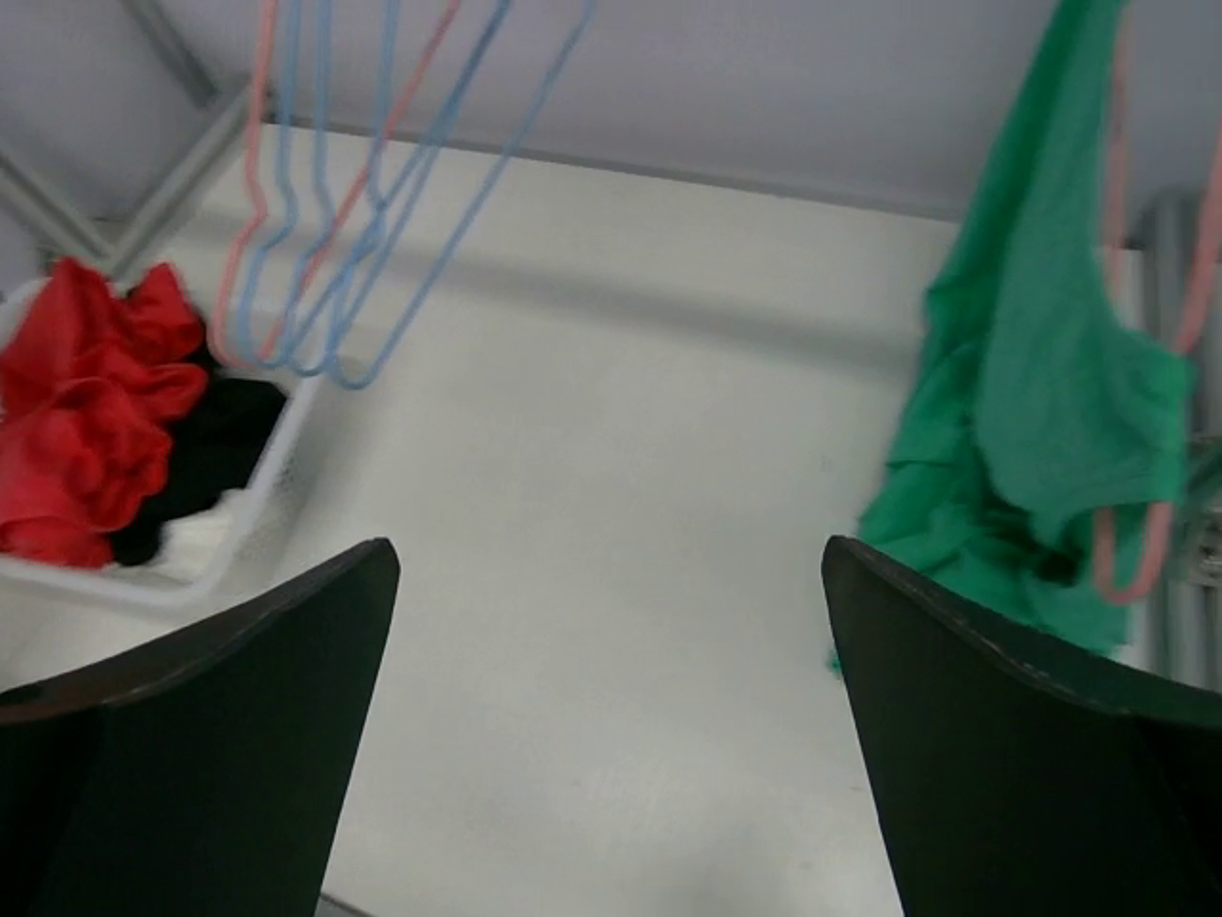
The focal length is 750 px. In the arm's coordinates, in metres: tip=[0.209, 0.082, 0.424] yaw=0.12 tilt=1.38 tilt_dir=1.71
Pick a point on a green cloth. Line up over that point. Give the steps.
Green cloth: pixel (1041, 419)
Where the gripper would land: (678, 781)
Offset right in the image ≈ 0.185 m
Offset up in the image ≈ 0.133 m
Image right, in the arm's axes = (cos(yaw), sin(yaw)) = (cos(0.12), sin(0.12)) = (0.993, 0.120)
Image up, in the arm's axes = (-sin(yaw), cos(yaw)) = (-0.120, 0.993)
Move = offset right * image right + offset up * image up = 0.185 * (0.993, 0.120) + 0.133 * (-0.120, 0.993) = (0.168, 0.154) m
Target = tip + move = (0.209, 0.082) + (0.168, 0.154) = (0.377, 0.236) m
Distance to move = sqrt(0.168^2 + 0.154^2) = 0.228 m
Lined up before the move (within 0.02 m)? 0.228 >= 0.02, so no
